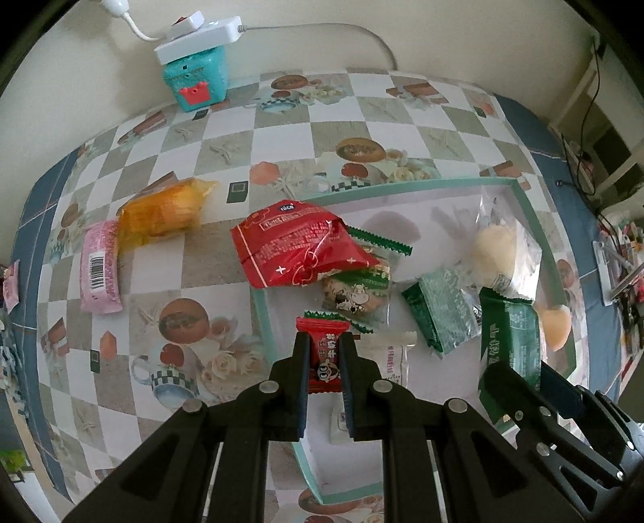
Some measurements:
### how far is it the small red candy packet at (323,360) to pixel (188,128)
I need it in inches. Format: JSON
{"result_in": 12.9}

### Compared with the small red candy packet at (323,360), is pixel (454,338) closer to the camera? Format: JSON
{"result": false}

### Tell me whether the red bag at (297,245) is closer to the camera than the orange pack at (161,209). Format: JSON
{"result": true}

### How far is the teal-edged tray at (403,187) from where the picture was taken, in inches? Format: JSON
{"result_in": 7.6}

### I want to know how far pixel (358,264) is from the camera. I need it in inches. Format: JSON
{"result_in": 6.3}

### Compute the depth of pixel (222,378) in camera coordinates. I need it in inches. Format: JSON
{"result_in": 6.9}

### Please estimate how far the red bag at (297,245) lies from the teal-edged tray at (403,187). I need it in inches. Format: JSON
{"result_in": 4.5}

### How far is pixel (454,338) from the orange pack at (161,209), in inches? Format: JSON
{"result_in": 10.0}

